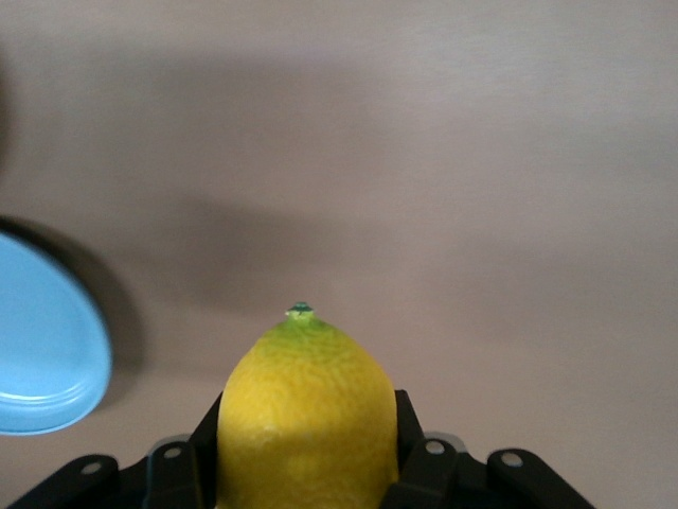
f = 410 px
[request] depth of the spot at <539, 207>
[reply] 28.4 centimeters.
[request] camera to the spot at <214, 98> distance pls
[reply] 26.0 centimeters.
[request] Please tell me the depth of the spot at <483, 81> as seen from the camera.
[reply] 25.2 centimeters.
